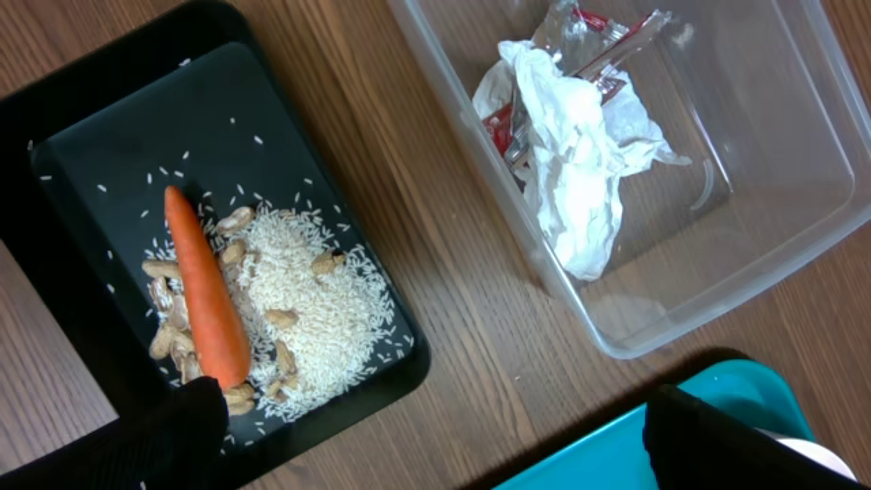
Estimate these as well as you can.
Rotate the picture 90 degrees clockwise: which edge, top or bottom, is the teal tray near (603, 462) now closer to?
Bottom.
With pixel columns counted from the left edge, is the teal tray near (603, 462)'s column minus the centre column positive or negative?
Positive.
